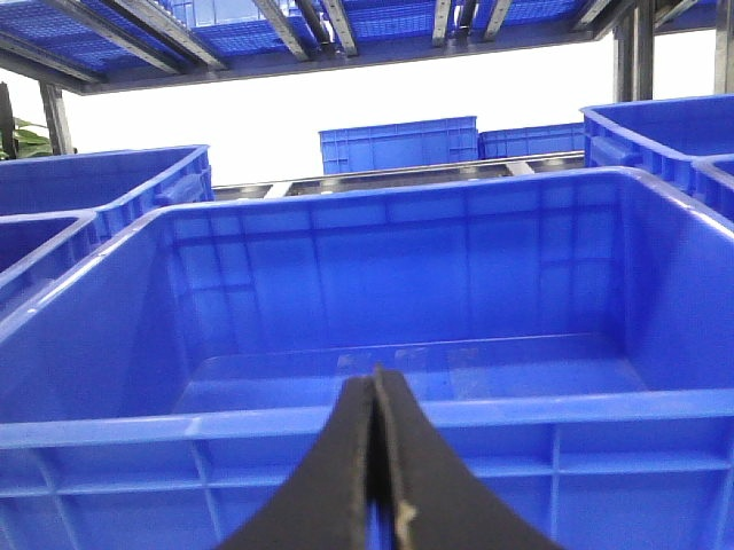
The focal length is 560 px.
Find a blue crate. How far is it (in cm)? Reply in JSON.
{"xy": [447, 140], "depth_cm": 152.9}
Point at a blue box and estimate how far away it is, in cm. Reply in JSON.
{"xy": [120, 183], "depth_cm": 85.3}
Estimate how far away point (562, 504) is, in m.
0.228
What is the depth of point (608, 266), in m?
0.511
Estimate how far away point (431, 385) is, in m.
0.500
